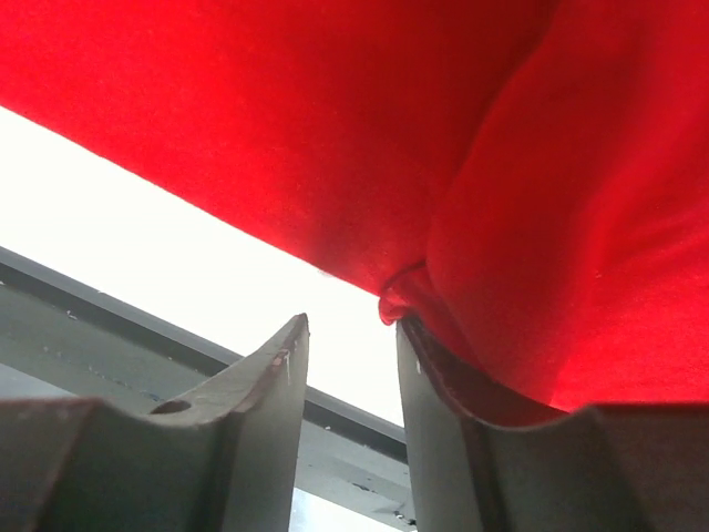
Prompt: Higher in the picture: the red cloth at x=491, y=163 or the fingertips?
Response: The red cloth at x=491, y=163.

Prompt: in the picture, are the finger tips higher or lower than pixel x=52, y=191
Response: Lower.

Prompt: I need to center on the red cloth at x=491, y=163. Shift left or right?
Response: Right.

